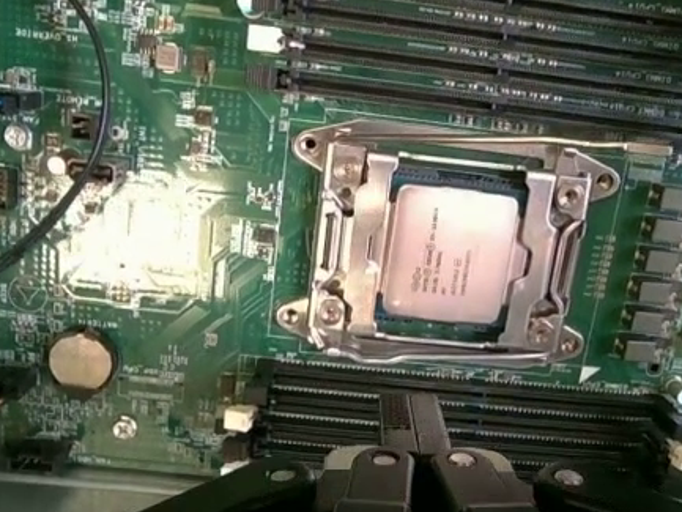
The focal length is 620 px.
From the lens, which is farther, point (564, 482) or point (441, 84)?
point (441, 84)

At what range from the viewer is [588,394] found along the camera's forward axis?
214mm

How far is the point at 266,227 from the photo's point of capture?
0.198m

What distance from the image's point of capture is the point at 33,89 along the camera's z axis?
0.186 m

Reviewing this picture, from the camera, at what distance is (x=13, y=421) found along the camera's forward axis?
0.710 feet

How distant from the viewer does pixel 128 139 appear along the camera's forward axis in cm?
19.1

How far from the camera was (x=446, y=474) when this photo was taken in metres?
0.103

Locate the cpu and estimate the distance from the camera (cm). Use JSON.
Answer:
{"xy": [454, 254], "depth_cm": 19.2}

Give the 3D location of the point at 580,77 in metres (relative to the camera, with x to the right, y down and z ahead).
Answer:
(0.072, -0.054, 0.182)

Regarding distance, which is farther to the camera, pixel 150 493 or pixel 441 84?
pixel 150 493

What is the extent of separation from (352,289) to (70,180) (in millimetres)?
94

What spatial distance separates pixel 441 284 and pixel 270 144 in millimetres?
69

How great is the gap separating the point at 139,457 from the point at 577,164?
0.177m

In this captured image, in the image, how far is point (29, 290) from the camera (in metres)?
0.204

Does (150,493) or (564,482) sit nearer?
(564,482)

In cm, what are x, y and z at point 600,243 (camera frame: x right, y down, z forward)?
(8.5, -0.4, 20.0)

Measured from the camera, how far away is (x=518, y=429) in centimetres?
21.6

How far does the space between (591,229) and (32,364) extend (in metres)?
0.190
